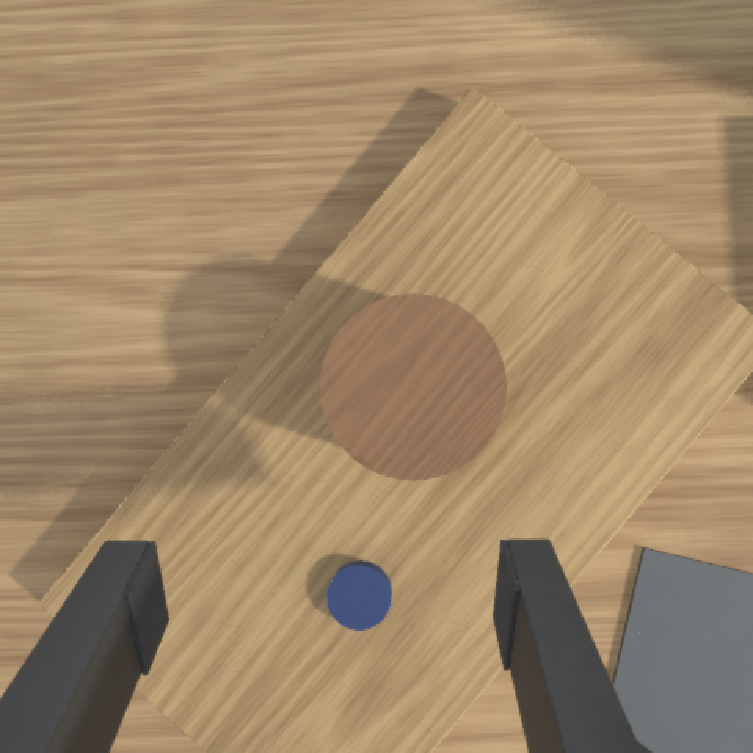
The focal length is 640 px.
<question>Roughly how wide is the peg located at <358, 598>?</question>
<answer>0.020 metres</answer>
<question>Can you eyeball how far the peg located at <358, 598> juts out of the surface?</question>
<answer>0.006 metres</answer>
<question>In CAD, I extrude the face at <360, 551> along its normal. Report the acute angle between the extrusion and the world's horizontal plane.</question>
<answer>89 deg</answer>
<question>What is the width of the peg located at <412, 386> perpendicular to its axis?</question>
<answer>0.050 metres</answer>
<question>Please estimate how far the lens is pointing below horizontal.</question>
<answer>86 deg</answer>
